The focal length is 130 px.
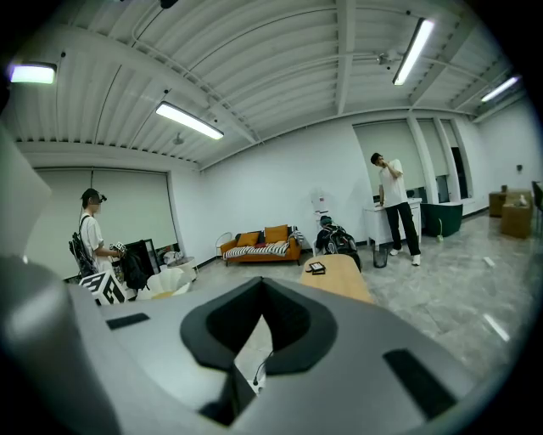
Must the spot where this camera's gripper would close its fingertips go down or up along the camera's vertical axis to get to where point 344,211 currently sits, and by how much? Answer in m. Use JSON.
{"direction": "up", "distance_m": 0.192}

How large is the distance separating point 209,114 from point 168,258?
2866 millimetres

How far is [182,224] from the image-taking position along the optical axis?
8.882 ft

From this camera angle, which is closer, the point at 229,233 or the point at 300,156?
the point at 300,156

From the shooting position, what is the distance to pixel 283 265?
2280mm

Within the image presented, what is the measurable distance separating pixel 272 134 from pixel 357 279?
2858mm

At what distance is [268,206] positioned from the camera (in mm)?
2805

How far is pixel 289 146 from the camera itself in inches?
98.56

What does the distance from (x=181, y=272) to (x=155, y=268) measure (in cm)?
74.5

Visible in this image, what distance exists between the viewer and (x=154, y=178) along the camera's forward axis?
232.9 centimetres

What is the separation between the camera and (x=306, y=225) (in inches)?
100.54

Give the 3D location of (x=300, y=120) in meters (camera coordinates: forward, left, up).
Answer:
(2.212, -0.739, 2.023)

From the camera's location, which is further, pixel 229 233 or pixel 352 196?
pixel 229 233

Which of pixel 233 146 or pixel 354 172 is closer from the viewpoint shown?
pixel 354 172

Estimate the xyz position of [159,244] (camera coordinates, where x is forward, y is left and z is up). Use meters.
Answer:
(2.285, 2.296, -0.564)

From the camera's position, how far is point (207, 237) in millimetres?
3258

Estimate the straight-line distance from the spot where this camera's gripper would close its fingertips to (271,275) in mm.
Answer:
2089

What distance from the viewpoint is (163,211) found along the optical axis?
97.58 inches

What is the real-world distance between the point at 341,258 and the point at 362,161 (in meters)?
2.104

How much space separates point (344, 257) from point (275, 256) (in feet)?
4.143

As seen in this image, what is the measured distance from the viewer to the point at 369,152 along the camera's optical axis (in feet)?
6.678

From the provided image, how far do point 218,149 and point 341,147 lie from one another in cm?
281.4

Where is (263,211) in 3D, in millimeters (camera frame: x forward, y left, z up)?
(2855, 35, 159)

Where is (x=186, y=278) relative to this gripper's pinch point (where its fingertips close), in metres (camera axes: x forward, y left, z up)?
(1.502, 1.149, -0.829)

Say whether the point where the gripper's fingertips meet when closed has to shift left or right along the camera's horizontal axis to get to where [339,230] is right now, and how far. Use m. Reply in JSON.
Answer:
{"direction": "right", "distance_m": 1.003}
